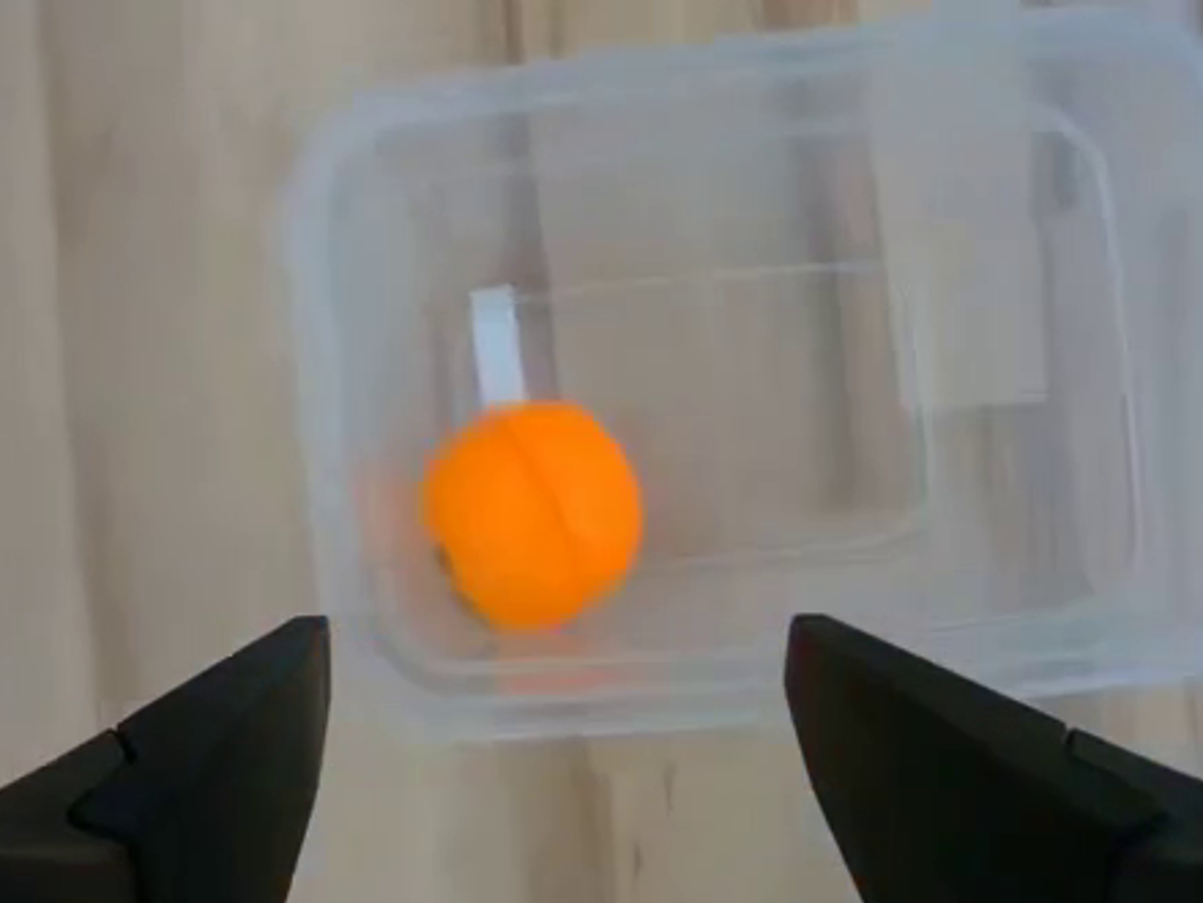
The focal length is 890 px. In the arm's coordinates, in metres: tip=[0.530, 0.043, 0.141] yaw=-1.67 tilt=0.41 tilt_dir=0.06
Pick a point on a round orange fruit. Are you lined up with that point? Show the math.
Round orange fruit: pixel (529, 515)
Spot straight below the gripper: (567, 600)
Gap right in the picture ≈ -0.009 m
Gap up in the picture ≈ 0.018 m
Picture right, in the arm's axes = (cos(yaw), sin(yaw)) = (cos(-1.67), sin(-1.67)) = (-0.099, -0.995)
Picture up, in the arm's axes = (-sin(yaw), cos(yaw)) = (0.995, -0.099)
Move = gap right × picture right + gap up × picture up = -0.009 × (-0.099, -0.995) + 0.018 × (0.995, -0.099) = (0.019, 0.007) m
Goal = tip + move = (0.530, 0.043) + (0.019, 0.007) = (0.549, 0.050) m
Length of the move = √(0.019² + 0.007²) = 0.02025 m
Lined up (within 0.02 m)? 0.02025 ≥ 0.02, so no
